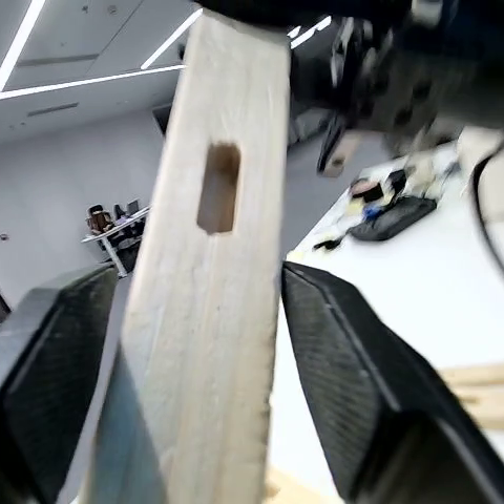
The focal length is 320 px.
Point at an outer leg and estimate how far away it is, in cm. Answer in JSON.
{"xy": [183, 429], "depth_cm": 6.7}
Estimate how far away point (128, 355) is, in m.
0.075
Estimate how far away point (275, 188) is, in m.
0.097
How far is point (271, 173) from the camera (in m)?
0.098
